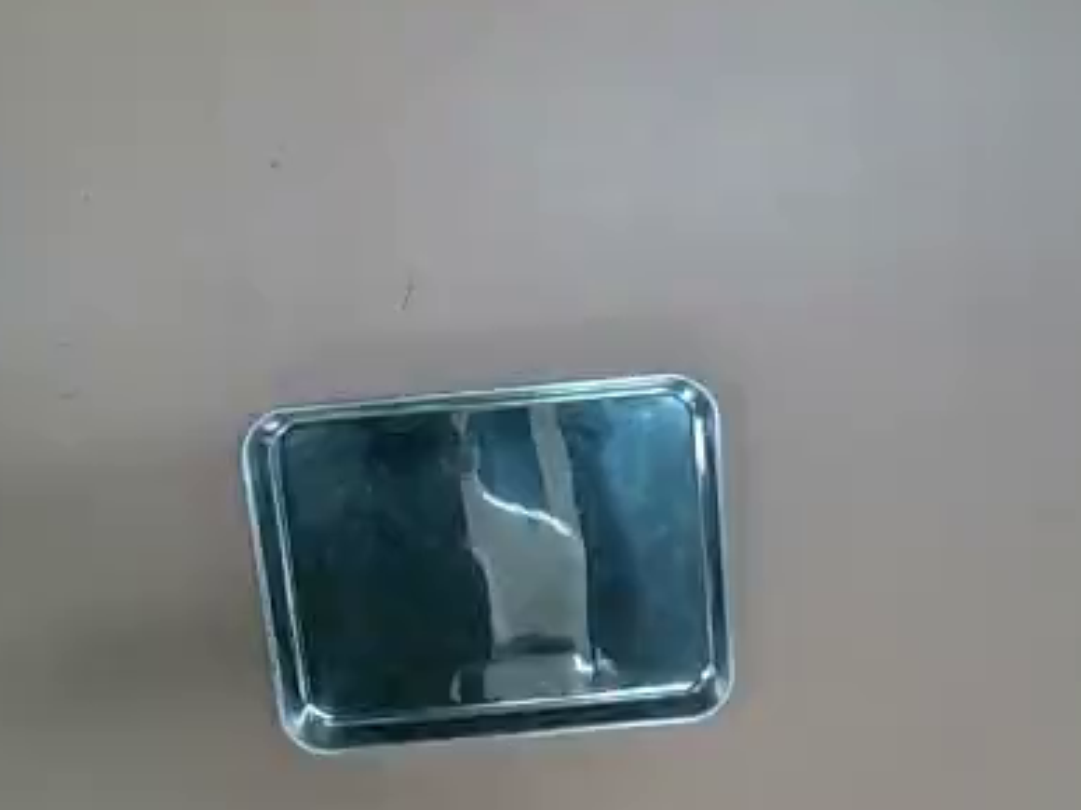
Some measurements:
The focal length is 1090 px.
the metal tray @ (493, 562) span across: 265 mm
